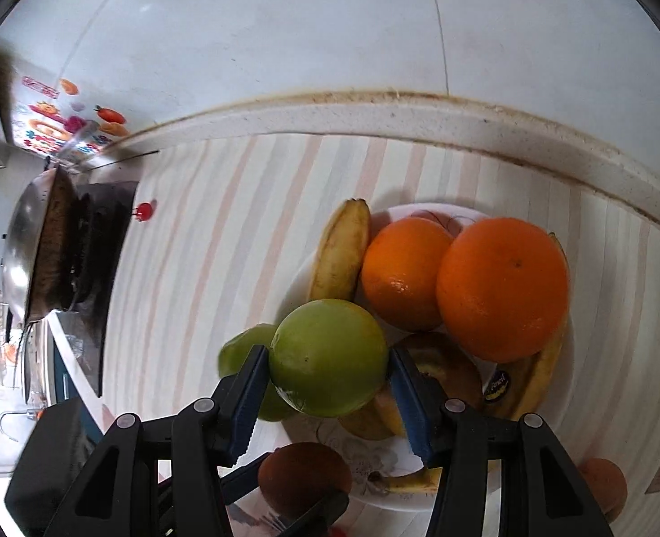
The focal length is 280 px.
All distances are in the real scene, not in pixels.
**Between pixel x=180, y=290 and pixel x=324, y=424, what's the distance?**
about 213 mm

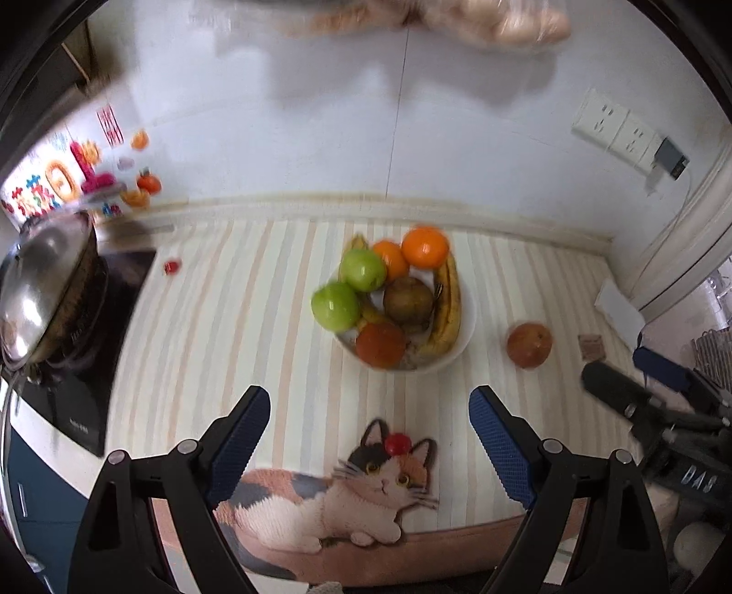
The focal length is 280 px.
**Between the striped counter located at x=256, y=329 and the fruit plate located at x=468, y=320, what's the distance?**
about 292 mm

